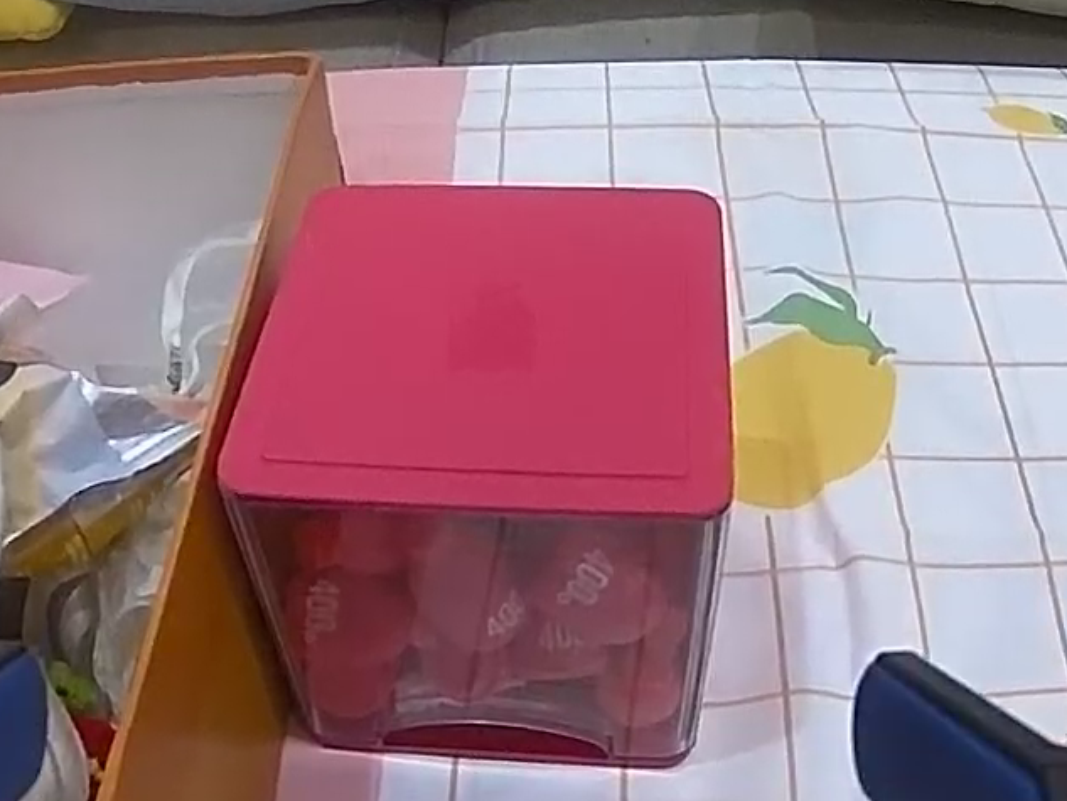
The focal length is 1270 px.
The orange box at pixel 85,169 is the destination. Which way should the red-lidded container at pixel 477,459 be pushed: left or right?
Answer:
Left.
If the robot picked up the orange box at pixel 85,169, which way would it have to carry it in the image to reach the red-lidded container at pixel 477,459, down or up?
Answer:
Down.
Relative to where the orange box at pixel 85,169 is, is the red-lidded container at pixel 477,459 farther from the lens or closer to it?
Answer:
Closer.
